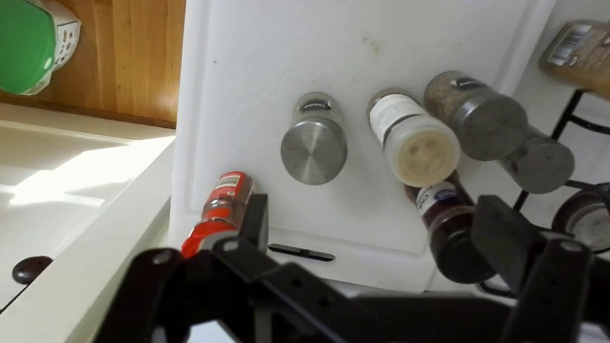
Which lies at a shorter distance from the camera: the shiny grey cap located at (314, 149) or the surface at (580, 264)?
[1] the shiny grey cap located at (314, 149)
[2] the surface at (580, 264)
[2]
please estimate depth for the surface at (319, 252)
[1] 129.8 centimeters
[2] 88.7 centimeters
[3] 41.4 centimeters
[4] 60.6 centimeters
[3]
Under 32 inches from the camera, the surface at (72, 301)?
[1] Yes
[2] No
[1]
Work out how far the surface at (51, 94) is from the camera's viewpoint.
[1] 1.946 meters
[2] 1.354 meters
[2]
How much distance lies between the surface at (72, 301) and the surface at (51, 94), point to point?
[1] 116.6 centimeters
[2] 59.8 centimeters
[1]
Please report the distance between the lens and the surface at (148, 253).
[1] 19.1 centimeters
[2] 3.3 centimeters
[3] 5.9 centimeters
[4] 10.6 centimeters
[4]
